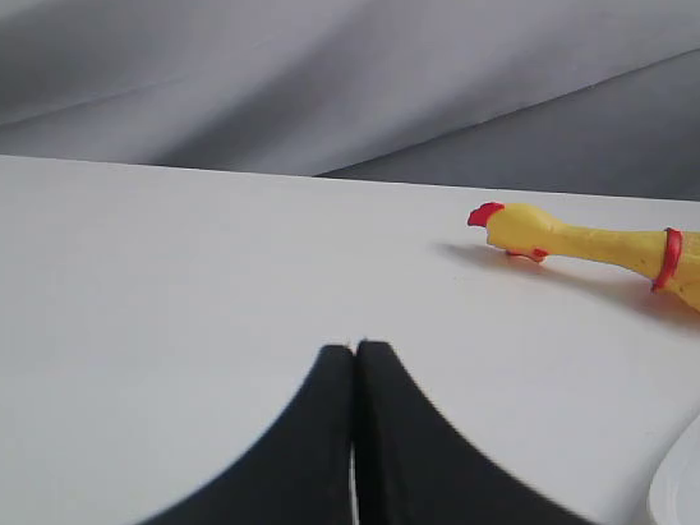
Depth order question: does the point at (x=351, y=262) come after the point at (x=557, y=36) going away from the camera? Format: JSON -> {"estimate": false}
how far apart the point at (x=386, y=115) and the point at (x=607, y=159)
Give it in cm. Format: JSON -> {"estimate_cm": 38}
Depth ordering question: the point at (x=386, y=115) in front of the point at (x=299, y=480) relative to the camera? Format: JSON -> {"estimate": false}
